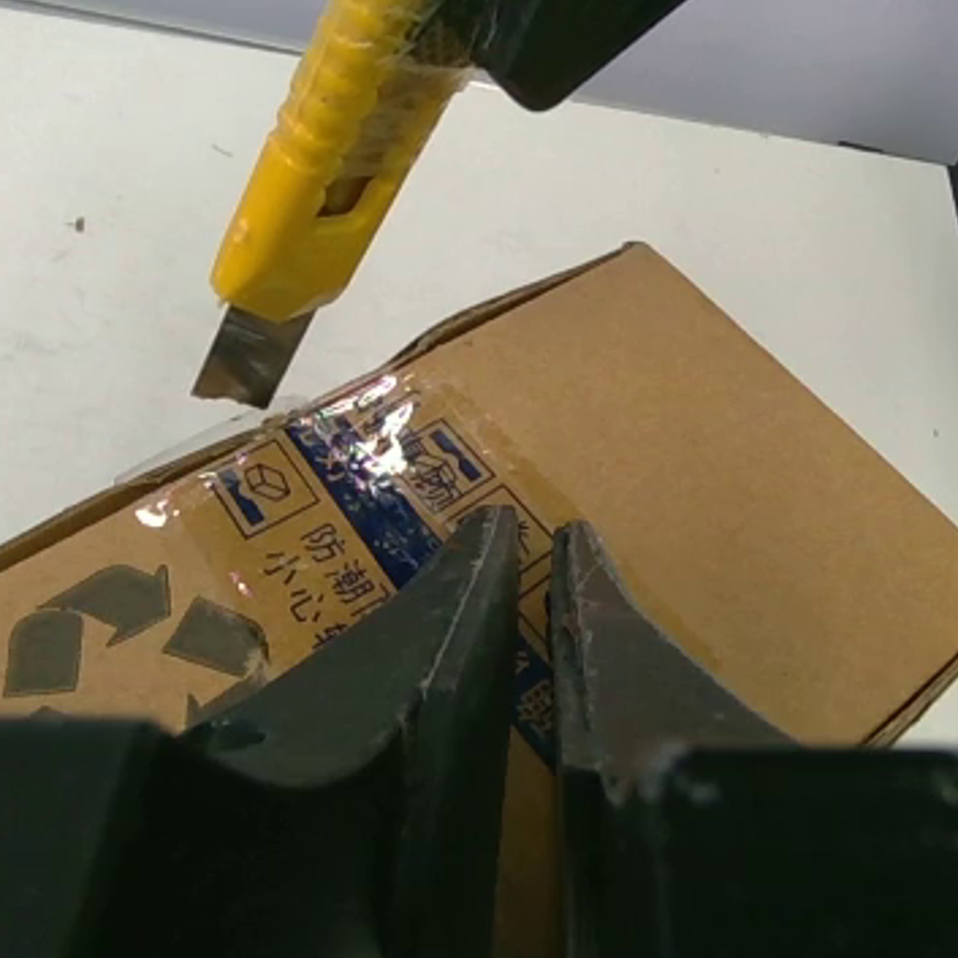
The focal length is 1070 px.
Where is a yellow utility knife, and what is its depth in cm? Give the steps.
Position in the image: (375, 74)
Edges: (308, 49), (444, 110)
Size in the image = sqrt((444 - 308)^2 + (110 - 49)^2) = 149 px
Real size: about 1.9 cm
Distance from the camera = focal length * real size / size in the image = 1070 * 1.9 / 149 = 13.6 cm
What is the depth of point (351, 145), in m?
0.131
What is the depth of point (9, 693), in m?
0.131
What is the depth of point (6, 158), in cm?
52.1
